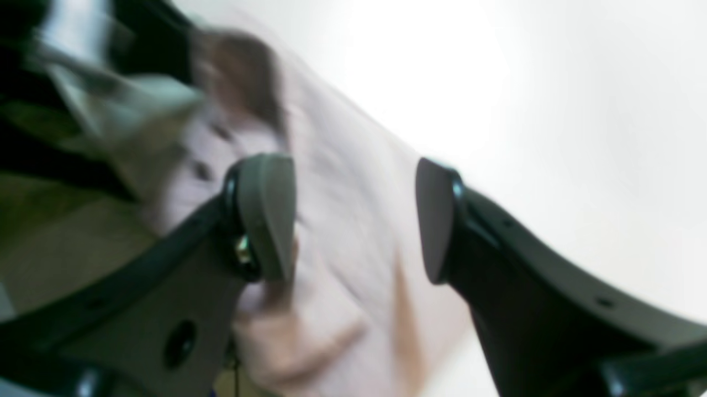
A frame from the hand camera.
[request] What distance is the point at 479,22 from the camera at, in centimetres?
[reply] 27.1 centimetres
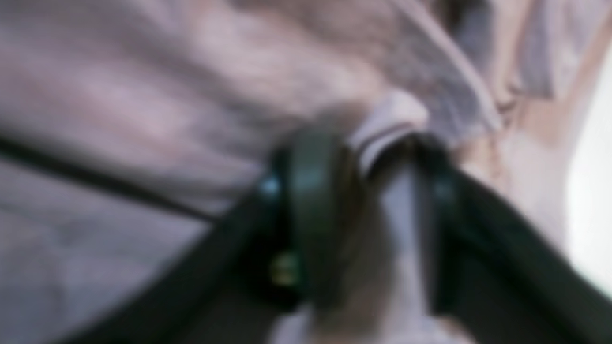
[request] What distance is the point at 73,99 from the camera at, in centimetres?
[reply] 11.6 centimetres
